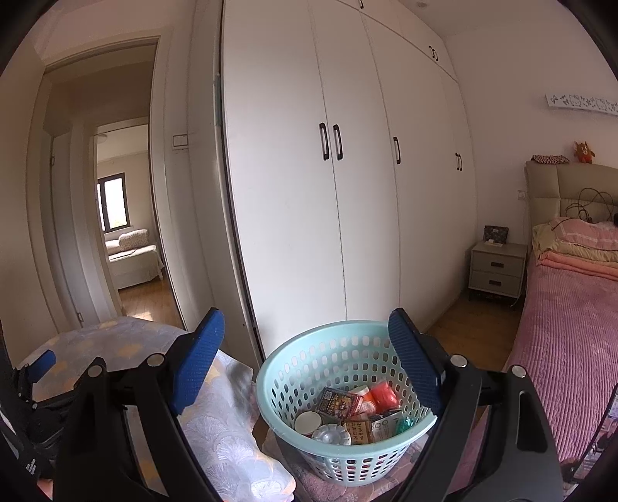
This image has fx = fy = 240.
(1) i need the depth for the mint basket near (309,385)
Measure in cm. Round it.
Solution: Somewhere near 38 centimeters.
(2) The spot at pixel (336,433) or the spot at pixel (183,276): which one is farther away from the camera?
Solution: My answer is the spot at pixel (183,276).
(3) Which is closest to the camera between the spot at pixel (158,298) and the spot at pixel (416,210)?
Solution: The spot at pixel (416,210) is nearer.
(4) Depth to the spot at pixel (367,155), please. Measure in cm. Round it.
Solution: The spot at pixel (367,155) sits about 82 centimeters away.
(5) Depth to the spot at pixel (209,421), please. Measure in cm. Round it.
Solution: That's 19 centimeters.
